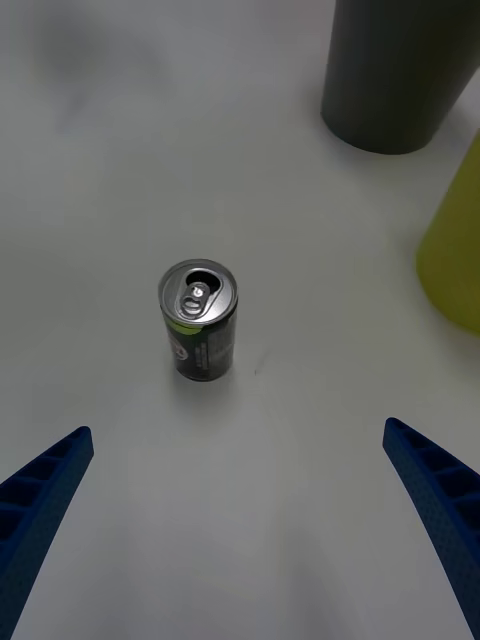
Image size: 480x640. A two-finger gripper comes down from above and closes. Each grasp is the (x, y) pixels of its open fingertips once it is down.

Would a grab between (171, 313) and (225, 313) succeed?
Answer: No

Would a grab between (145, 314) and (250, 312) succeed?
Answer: Yes

